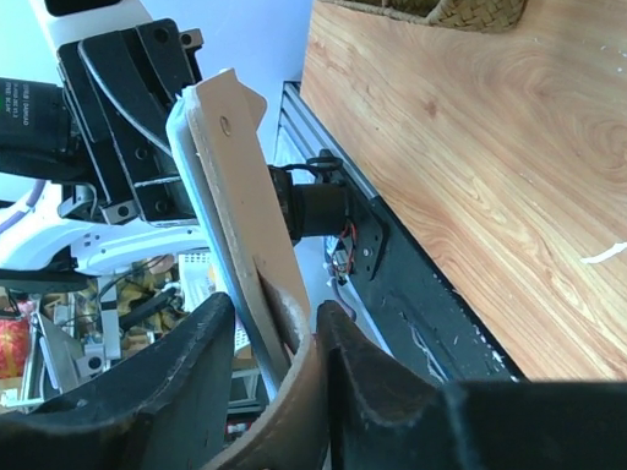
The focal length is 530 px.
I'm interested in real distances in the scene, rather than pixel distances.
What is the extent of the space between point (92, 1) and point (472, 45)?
0.900 ft

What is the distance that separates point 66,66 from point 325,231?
0.39m

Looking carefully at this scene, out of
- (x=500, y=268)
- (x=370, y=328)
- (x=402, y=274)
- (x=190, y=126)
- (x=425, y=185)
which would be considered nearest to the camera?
(x=190, y=126)

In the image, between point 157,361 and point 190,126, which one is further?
point 190,126

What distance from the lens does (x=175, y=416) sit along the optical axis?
7.5 cm

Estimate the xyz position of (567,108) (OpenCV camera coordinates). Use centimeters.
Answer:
(15.5, -7.7, 32.5)

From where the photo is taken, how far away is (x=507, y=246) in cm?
38.1

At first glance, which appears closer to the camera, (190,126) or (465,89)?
(190,126)

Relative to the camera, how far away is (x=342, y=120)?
64.6cm

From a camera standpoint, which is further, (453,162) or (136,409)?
(453,162)

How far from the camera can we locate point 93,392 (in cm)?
8.0

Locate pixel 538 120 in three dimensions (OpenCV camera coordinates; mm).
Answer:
(147, -75, 349)

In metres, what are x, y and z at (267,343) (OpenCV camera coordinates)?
(-0.011, 0.026, 0.126)

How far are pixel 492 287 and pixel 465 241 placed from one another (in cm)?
4.6

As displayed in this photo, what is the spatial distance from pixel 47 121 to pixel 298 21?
545 millimetres

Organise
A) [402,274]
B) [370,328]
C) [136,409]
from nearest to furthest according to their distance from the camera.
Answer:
[136,409] < [402,274] < [370,328]

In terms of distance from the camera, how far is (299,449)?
0.314 ft

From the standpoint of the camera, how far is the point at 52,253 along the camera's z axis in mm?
550

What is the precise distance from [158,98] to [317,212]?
350mm

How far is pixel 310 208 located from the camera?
59.9 centimetres

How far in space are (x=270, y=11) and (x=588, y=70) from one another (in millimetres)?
557

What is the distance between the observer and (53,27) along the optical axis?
267 mm

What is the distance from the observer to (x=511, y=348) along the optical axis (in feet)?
1.26
